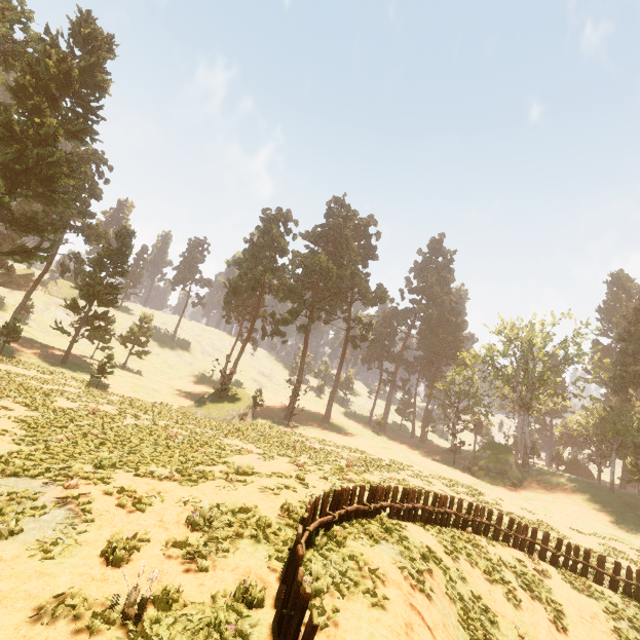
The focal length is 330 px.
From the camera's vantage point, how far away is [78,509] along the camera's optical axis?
792cm

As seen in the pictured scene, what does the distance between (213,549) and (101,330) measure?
1397 inches

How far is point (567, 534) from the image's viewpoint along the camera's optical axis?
82.3 ft

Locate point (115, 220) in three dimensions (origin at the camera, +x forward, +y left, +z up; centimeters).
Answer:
(7537, 4703, 2291)

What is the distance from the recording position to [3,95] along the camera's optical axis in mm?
75002

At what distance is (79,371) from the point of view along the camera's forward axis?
113ft

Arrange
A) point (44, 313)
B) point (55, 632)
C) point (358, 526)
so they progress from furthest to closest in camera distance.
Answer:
1. point (44, 313)
2. point (358, 526)
3. point (55, 632)

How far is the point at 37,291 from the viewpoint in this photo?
2362 inches

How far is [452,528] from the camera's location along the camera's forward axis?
14.8m

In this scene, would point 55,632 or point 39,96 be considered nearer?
point 55,632

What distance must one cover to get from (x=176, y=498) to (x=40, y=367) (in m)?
29.7

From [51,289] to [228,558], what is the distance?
242 feet

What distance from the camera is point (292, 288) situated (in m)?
47.3

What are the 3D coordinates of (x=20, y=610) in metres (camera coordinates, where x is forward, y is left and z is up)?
(5.03, 4.64, -4.50)

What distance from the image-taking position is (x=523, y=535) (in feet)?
52.1

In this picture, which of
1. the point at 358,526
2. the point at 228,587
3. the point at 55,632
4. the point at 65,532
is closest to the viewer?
the point at 55,632

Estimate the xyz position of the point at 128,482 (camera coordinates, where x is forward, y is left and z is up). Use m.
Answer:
(9.80, 5.73, -4.87)

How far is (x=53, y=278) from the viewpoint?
242 feet

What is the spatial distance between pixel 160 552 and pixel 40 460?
25.6 feet

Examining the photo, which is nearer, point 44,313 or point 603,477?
point 44,313

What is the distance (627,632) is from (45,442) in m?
24.3

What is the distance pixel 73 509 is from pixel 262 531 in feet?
15.1

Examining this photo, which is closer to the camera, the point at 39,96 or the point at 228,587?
the point at 228,587
